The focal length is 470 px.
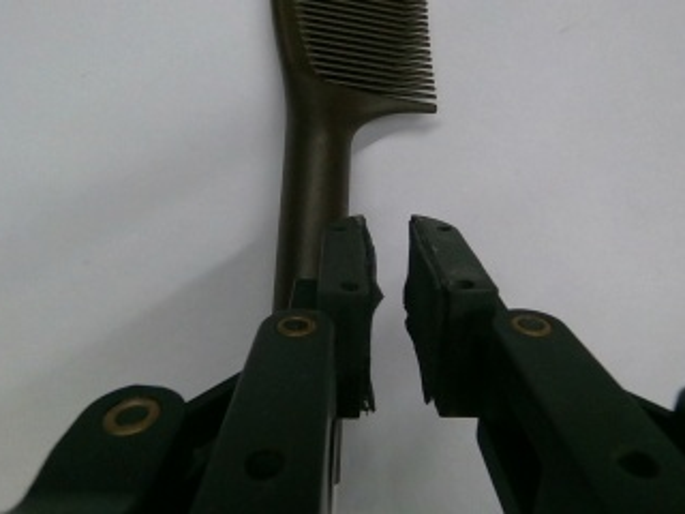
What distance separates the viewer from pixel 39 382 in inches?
4.84

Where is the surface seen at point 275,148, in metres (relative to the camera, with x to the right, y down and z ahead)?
(-0.020, -0.033, 0.142)

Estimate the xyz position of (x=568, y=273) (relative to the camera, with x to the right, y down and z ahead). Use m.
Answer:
(0.071, 0.005, 0.143)

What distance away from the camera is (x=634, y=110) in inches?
6.18

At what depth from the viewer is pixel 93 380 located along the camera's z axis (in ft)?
0.408

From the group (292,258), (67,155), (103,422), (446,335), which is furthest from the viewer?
(67,155)

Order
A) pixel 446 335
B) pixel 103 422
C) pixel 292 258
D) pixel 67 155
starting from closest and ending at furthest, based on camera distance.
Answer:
pixel 103 422, pixel 446 335, pixel 292 258, pixel 67 155

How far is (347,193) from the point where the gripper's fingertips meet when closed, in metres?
0.030

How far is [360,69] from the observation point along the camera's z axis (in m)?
0.140

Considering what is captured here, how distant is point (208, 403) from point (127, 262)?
8.0cm

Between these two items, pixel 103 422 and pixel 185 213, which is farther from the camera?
pixel 185 213

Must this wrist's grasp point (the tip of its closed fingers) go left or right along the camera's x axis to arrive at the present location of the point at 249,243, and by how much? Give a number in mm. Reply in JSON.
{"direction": "left", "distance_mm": 40}

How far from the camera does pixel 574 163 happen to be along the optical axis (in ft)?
0.494

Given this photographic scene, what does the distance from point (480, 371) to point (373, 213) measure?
70mm

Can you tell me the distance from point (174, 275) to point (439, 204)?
81 millimetres

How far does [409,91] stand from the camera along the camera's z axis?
143 mm

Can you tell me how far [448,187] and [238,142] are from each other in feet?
0.216

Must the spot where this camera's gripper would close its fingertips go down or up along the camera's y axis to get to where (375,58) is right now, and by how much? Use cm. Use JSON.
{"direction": "up", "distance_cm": 6.3}

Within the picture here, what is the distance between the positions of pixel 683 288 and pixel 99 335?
0.582 ft

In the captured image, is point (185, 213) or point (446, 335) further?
point (185, 213)

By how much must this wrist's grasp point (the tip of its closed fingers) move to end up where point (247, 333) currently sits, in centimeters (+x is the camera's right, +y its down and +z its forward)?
(-4.0, 1.9, 1.9)

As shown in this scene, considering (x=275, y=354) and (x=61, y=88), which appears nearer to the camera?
(x=275, y=354)

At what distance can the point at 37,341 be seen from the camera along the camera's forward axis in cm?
12.5

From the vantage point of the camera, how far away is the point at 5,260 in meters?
0.128

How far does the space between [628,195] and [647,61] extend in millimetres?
53

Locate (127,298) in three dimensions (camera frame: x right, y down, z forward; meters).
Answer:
(-0.059, 0.011, 0.129)

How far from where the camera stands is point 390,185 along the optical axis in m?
0.143
